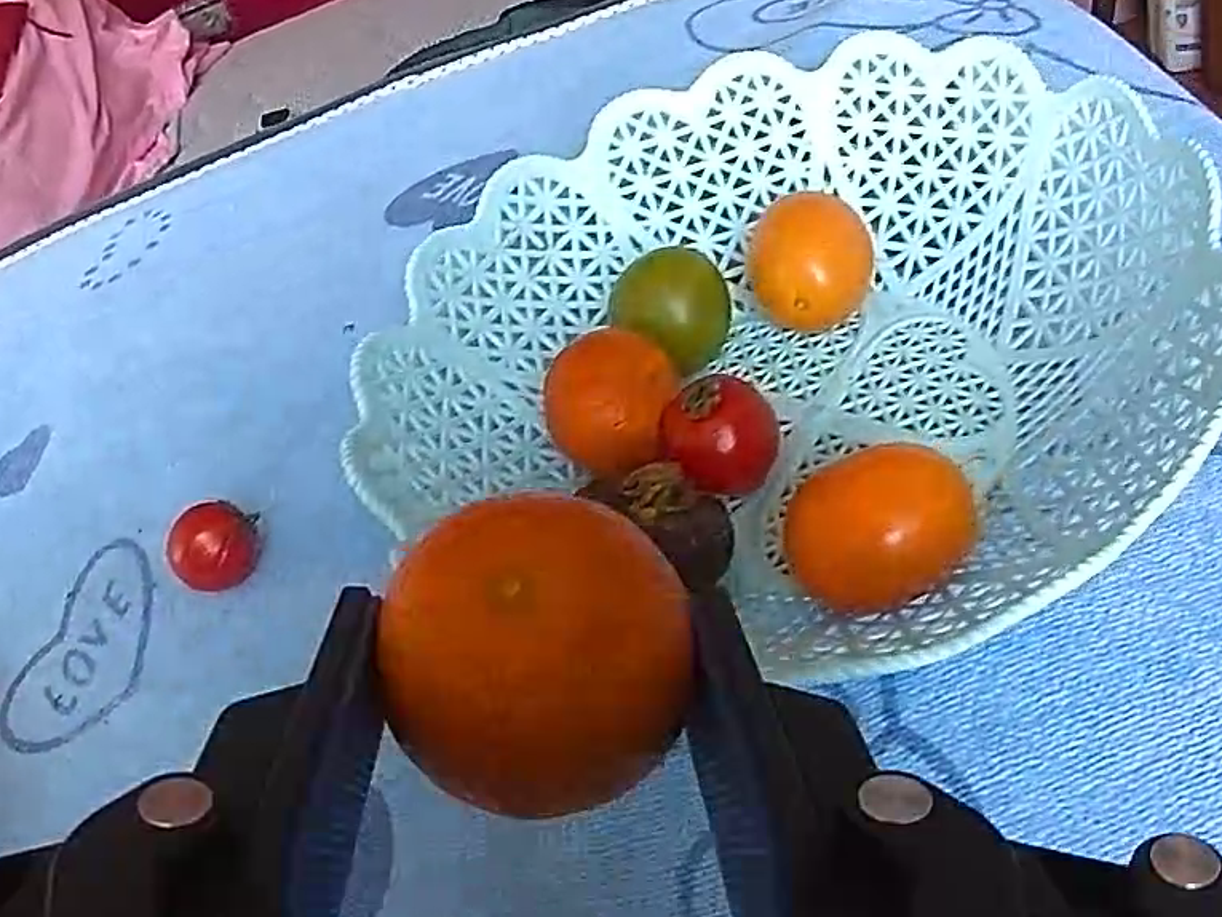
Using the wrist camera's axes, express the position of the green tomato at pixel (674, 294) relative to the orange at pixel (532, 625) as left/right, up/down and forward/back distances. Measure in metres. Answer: Right 0.040m, up 0.048m, forward 0.162m
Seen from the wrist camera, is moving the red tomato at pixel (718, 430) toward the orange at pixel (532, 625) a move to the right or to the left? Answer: Left
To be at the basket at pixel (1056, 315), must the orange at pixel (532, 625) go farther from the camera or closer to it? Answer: Farther
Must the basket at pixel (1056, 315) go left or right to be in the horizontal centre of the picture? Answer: Left
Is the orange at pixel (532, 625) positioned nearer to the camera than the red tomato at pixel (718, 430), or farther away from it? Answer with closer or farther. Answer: Closer
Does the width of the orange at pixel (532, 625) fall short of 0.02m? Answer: No
